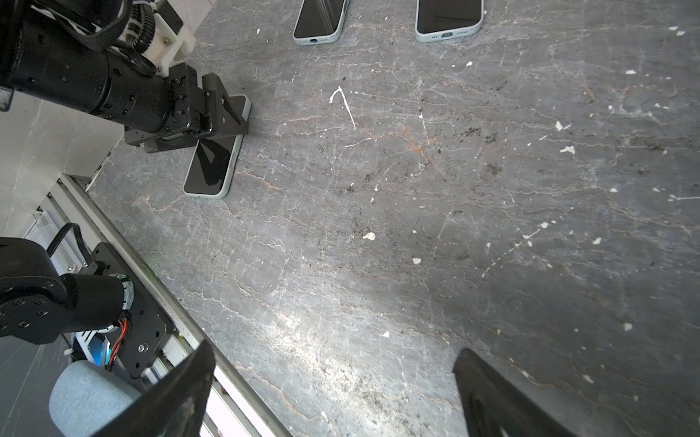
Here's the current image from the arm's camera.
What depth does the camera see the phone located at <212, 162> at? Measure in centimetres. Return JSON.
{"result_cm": 34.5}
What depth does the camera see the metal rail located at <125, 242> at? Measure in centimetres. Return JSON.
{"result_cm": 37.3}
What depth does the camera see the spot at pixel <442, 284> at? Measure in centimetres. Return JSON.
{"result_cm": 22.7}
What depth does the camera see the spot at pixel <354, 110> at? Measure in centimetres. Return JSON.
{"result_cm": 30.8}
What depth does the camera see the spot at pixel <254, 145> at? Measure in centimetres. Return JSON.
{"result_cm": 34.3}
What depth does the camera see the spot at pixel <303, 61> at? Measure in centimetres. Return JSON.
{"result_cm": 35.6}
